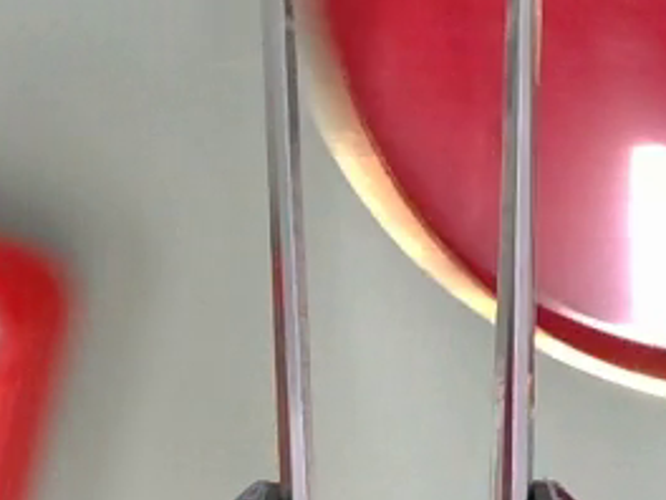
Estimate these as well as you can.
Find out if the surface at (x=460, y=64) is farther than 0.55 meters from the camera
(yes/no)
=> No.
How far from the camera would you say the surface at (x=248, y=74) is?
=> 34.0 centimeters.
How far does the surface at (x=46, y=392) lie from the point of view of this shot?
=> 34.5 centimeters.
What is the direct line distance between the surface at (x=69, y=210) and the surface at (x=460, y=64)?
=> 14.1 centimeters.
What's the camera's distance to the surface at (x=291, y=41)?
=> 33.7 centimeters.
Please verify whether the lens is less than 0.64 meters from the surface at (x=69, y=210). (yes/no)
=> Yes.
